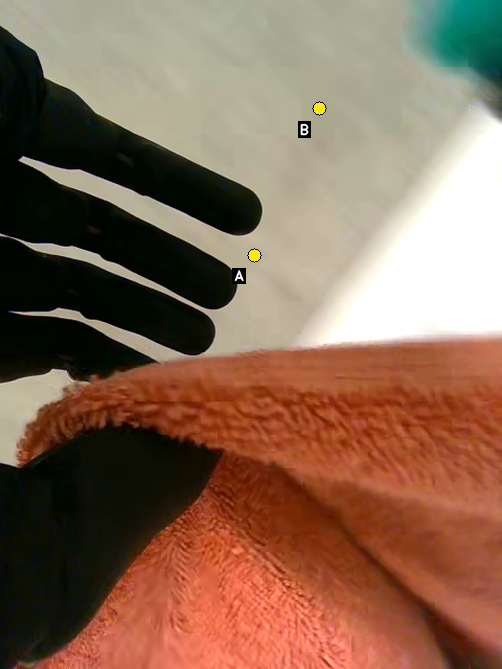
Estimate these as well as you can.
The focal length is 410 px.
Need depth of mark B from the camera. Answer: 50.8 cm.
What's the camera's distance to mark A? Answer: 55.8 cm.
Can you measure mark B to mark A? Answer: 19.8 cm.
